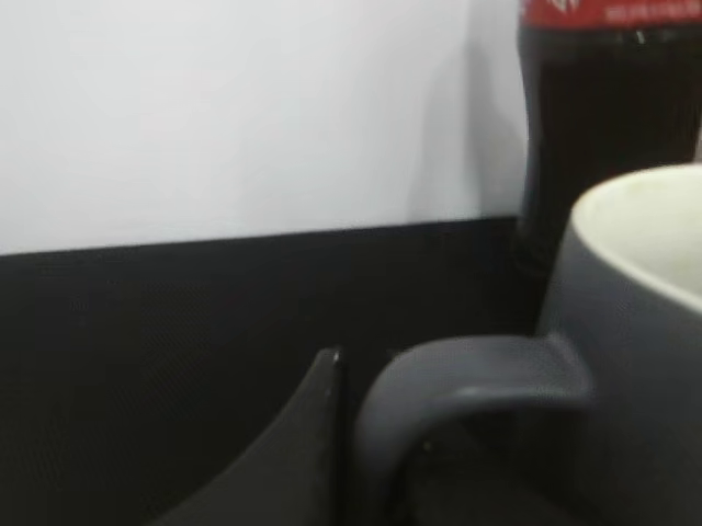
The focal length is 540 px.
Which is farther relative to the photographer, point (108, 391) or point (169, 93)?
point (169, 93)

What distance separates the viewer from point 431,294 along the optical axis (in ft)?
0.74

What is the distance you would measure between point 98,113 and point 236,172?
0.245ft

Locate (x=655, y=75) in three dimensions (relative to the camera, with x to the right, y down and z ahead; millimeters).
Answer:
(82, -46, 147)

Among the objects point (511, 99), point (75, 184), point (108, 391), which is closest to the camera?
point (108, 391)

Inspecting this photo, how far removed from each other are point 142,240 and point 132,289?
0.06 m

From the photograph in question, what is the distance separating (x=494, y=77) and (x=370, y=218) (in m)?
0.10

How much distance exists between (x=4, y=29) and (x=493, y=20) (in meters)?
0.23

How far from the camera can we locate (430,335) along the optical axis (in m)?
0.20

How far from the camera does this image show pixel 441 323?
0.681ft

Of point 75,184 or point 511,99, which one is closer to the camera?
point 511,99

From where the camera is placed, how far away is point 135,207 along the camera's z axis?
11.86 inches

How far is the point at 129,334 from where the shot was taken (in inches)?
8.95

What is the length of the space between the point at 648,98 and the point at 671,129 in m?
0.01

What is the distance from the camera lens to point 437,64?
0.26 m

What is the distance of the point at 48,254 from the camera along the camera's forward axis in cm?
30.8

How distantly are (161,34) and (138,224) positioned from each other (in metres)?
0.10

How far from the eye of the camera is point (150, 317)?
9.34 inches

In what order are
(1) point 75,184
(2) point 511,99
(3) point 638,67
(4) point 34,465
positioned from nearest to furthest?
1. (3) point 638,67
2. (4) point 34,465
3. (2) point 511,99
4. (1) point 75,184

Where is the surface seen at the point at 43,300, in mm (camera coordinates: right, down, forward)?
(-148, 27, 261)

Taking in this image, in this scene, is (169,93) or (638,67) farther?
(169,93)

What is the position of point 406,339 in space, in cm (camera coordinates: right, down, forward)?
(2.1, 3.6, 20.2)

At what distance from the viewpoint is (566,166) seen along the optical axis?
170 mm
